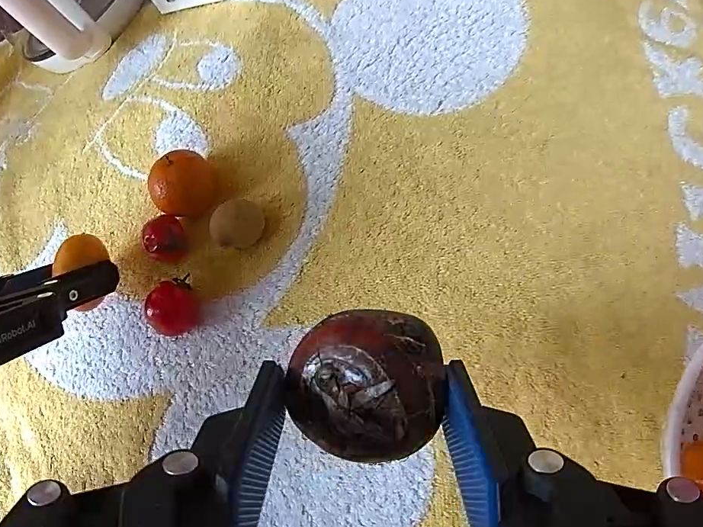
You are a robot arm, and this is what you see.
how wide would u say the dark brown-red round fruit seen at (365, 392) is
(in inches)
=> approx. 1.6 in
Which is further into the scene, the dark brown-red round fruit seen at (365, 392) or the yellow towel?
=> the yellow towel
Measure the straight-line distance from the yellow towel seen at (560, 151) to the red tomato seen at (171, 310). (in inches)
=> approx. 8.8 in
